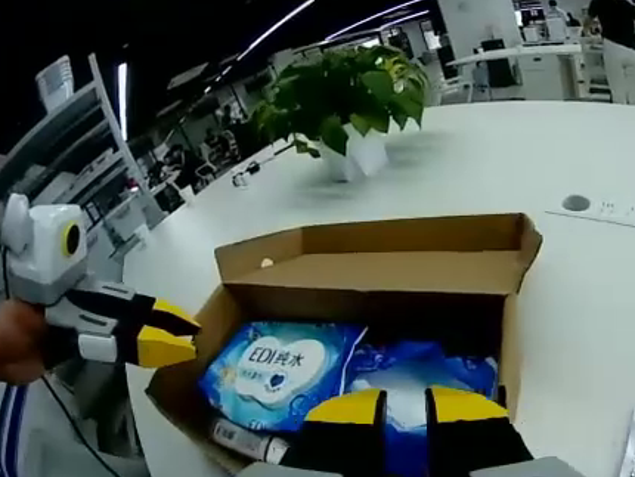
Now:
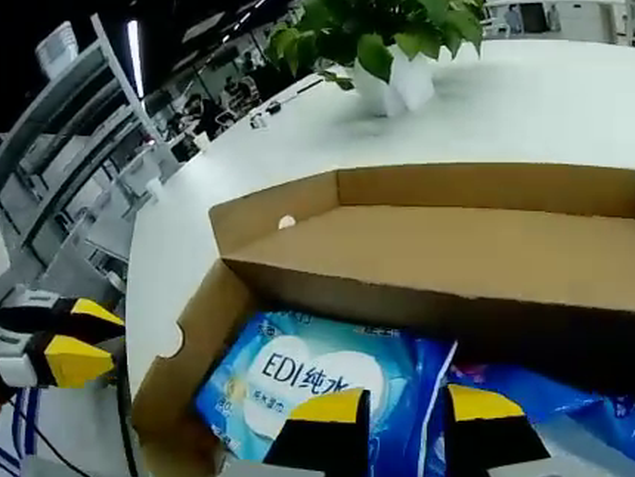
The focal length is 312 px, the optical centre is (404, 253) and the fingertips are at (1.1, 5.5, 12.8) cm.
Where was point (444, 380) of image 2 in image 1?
[359, 350]
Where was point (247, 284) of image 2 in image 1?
[239, 303]
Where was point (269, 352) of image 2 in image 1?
[253, 347]
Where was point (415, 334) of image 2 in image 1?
[343, 324]
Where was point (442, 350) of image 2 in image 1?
[359, 333]
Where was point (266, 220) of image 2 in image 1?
[253, 260]
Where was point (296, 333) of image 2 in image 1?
[271, 333]
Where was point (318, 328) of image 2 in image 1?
[286, 329]
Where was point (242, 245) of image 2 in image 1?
[238, 275]
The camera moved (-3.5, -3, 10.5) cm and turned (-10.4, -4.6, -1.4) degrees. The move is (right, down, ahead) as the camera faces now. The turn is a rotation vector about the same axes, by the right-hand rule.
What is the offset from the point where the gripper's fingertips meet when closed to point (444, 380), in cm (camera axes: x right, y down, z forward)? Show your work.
Same point in image 1: (359, 350)
Lens distortion: small
Corrected for the turn = (359, 350) rotated by (10.4, 4.6, 1.4) degrees = (384, 289)
Parallax in y = 289 - 380 = -91 px
Pixels from centre = 289 - 253 = 36 px
Depth = (focal length * move down - pixels from centre * move ahead) / parallax = (312 * (-3) - 36 * 10.5) / (-91) = (-936 - 378) / (-91) = -1314 / (-91) = 14.4 cm
Right of the camera: about 2.0 cm
Down from the camera: about 6.3 cm
Offset = (right, down, depth) - fingertips = (2.0, 6.3, 14.4) - (1.1, 5.5, 12.8) = (0.9, 0.8, 1.6) cm
Between the fingers? no
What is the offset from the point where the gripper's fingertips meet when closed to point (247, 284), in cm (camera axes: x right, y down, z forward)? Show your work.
Same point in image 1: (239, 303)
Lens distortion: too large to triangulate
Depth: about 21.5 cm
Right of the camera: about -12.0 cm
Down from the camera: about 2.4 cm
Offset = (right, down, depth) - fingertips = (-12.0, 2.4, 21.5) - (1.1, 5.5, 12.8) = (-13.1, -3.1, 8.7) cm
Between the fingers? no
